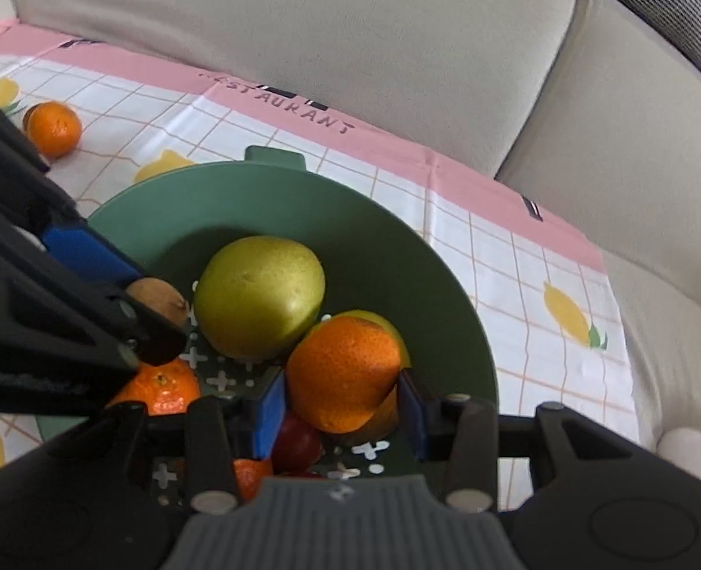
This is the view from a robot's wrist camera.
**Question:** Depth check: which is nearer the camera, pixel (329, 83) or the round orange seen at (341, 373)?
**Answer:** round orange seen at (341, 373)

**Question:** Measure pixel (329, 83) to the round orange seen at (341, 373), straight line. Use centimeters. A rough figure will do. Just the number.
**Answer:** 42

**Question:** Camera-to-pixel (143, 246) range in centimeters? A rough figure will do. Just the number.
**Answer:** 20

